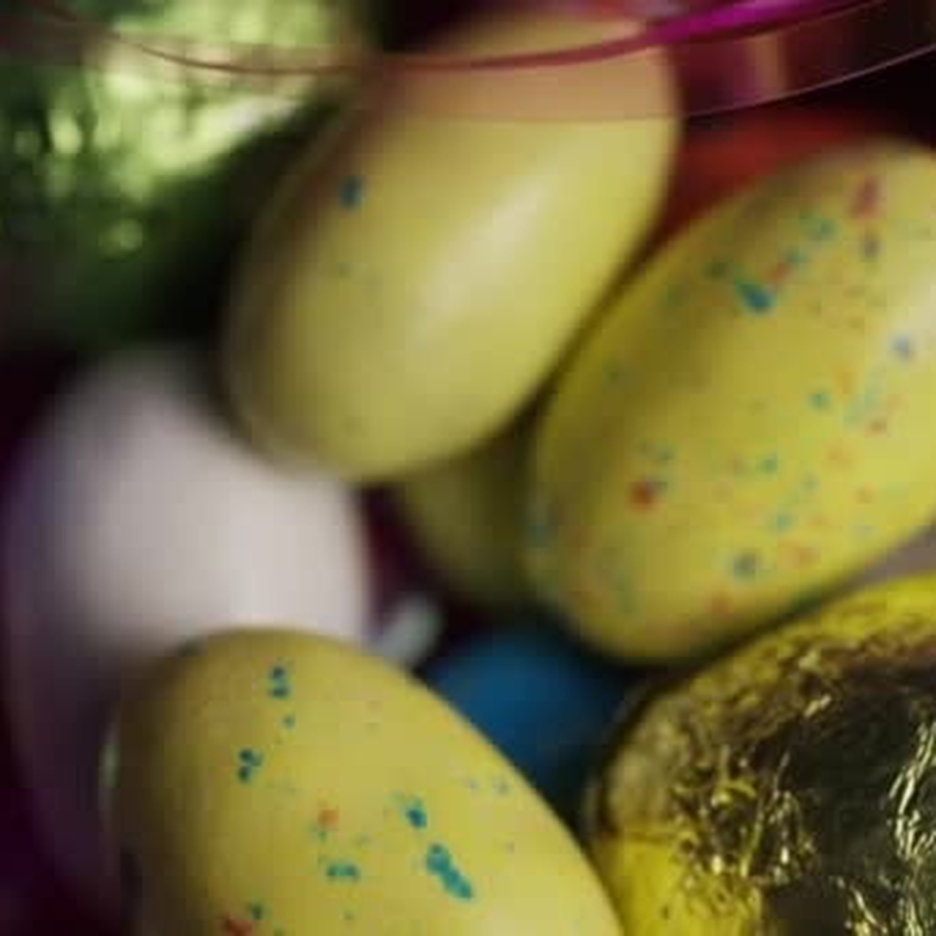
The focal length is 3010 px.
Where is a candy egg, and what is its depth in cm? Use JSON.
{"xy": [146, 567], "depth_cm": 16.0}
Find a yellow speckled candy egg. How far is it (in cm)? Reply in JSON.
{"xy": [775, 400], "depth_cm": 15.3}
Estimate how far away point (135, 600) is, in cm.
15.9
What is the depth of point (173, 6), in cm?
16.7
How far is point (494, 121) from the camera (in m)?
0.157
